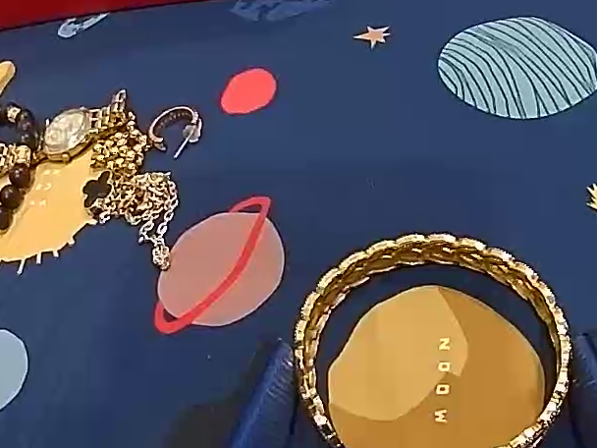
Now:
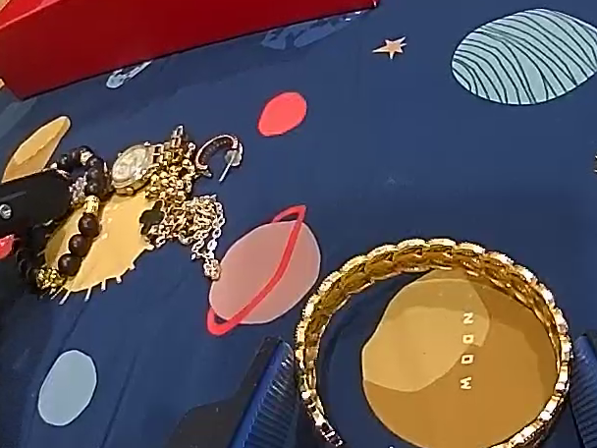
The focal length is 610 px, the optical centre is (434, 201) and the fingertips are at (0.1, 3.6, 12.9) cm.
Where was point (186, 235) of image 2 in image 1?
[134, 213]
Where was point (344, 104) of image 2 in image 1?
[318, 90]
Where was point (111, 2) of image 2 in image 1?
out of view
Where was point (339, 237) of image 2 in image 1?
[306, 237]
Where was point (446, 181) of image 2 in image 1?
[428, 191]
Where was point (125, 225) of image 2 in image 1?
[65, 194]
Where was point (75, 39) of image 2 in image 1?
out of view
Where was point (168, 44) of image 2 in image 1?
out of view
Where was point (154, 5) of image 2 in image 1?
out of view
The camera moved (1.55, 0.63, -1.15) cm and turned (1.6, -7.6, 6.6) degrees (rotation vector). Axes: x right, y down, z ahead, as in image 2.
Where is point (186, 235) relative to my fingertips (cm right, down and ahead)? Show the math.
Same point in image 1: (134, 213)
Lens distortion: too large to triangulate
Depth ≈ 18.3 cm
Right of the camera ≈ -7.9 cm
Down from the camera ≈ 1.1 cm
From the fingertips = (right, down, depth) − fingertips = (-7.9, 1.1, 18.3) − (0.1, 3.6, 12.9) = (-8.0, -2.5, 5.4) cm
Is that point where the fingertips would close? no
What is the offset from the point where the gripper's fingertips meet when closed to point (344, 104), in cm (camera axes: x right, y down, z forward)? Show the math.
Same point in image 1: (318, 90)
Lens distortion: small
Corrected for the turn = (318, 90) rotated by (-1.6, 7.6, -6.6) degrees = (390, 118)
Disparity in x = 390 − 344 = 46 px
Pixels from centre = 390 − 434 = -44 px
Depth = (focal length × move right − pixels from centre × move ahead) ÷ disparity = (610 × 1.55 − (-44) × (-1.15)) ÷ 46 = (945.5 − 50.6) ÷ 46 = 894.9 ÷ 46 = 19.5 cm
Right of the camera = (x − centre x) × depth ÷ focal length = (344 − 434) × 19.5 ÷ 610 = -2.9 cm
Down from the camera = (y − centre y) × depth ÷ focal length = (104 − 201) × 19.5 ÷ 610 = -3.1 cm
From the fingertips = (right, down, depth) − fingertips = (-2.9, -3.1, 19.5) − (0.1, 3.6, 12.9) = (-3.0, -6.7, 6.6) cm
Is that point where the fingertips would close? no
